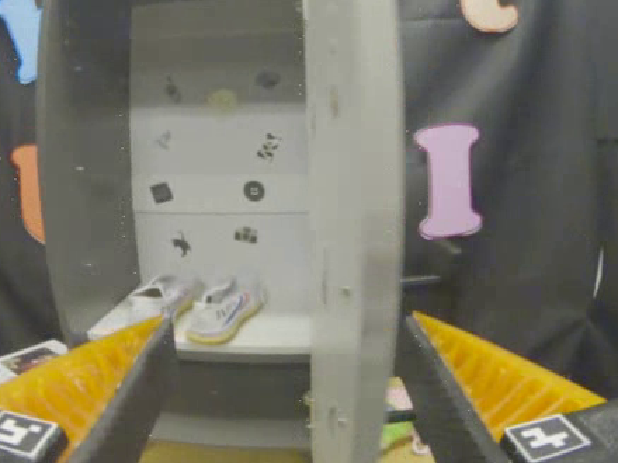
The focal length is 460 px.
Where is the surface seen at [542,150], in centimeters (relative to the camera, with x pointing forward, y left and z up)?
(102.1, -58.2, 20.6)

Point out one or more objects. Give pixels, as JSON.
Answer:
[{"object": "shoe cabinet door", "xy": [353, 167]}, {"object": "shoes", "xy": [226, 314]}]

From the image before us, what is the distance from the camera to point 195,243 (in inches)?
32.54

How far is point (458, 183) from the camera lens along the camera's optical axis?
103.0cm

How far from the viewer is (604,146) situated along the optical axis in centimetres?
98.4

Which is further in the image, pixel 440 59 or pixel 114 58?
pixel 440 59

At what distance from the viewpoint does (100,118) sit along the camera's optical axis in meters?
0.651

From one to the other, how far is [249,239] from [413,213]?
0.416 meters

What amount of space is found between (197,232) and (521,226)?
76.5 centimetres

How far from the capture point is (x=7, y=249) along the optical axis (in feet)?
3.279

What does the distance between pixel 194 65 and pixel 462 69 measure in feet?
2.065

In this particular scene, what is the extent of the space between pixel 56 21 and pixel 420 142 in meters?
0.799

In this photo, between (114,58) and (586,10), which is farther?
(586,10)

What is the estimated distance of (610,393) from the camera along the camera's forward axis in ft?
3.165

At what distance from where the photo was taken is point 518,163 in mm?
1031

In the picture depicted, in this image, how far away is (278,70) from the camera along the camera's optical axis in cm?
76.3

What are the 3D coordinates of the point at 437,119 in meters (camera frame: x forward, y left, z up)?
(1.007, -0.301, 0.287)
